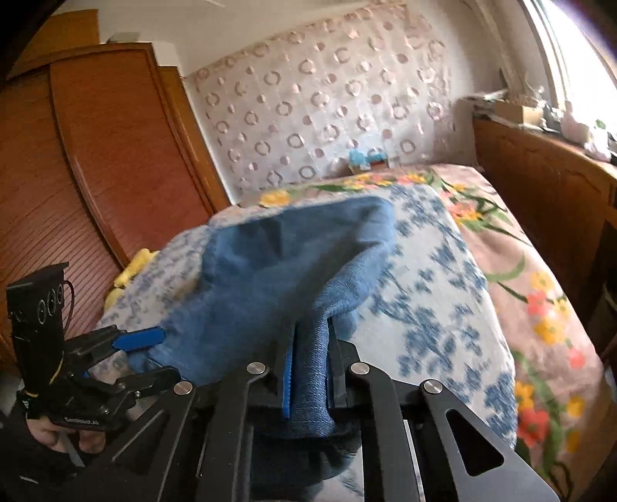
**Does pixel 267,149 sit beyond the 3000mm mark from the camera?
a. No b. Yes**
a

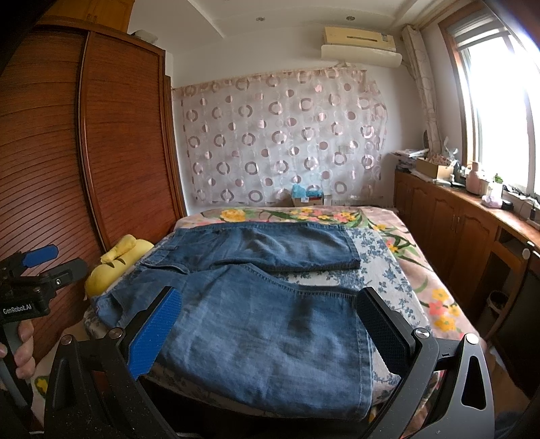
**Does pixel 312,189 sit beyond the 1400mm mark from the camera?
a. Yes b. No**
a

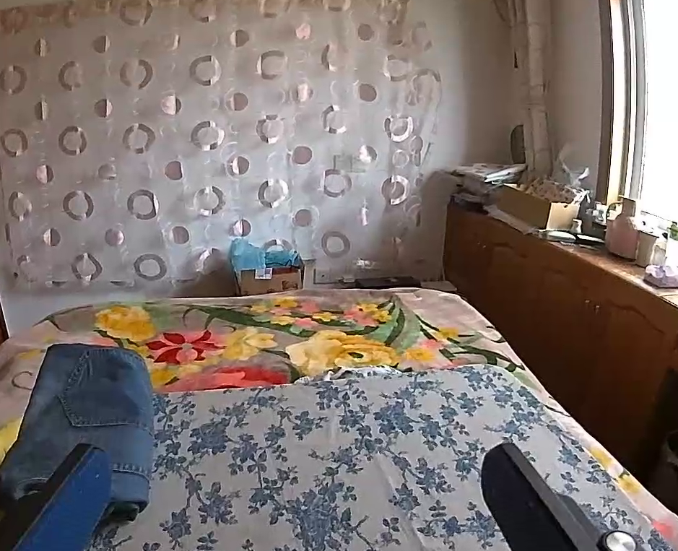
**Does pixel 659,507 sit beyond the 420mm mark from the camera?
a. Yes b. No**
a

